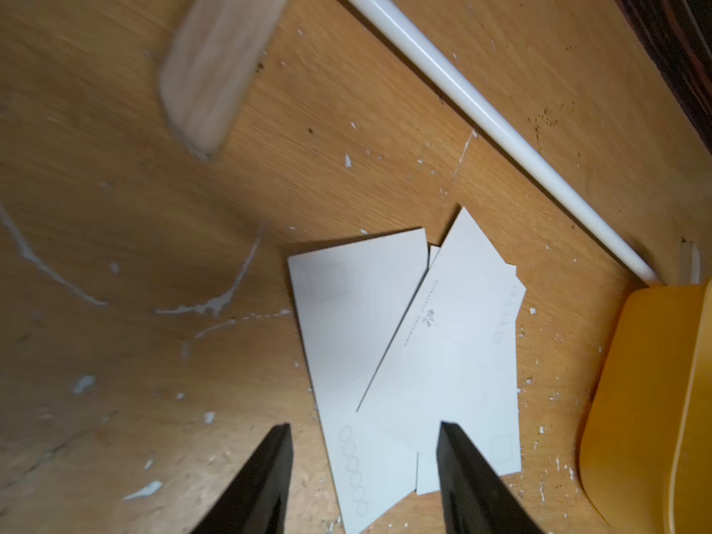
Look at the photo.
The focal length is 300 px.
Query: how far ahead along the gripper direction is the yellow tray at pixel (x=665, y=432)
Measure in cm.
Result: 8.6 cm.
Query: Lateral offset, tool tip to the yellow tray? Measure in cm.
Result: Right 23.0 cm.
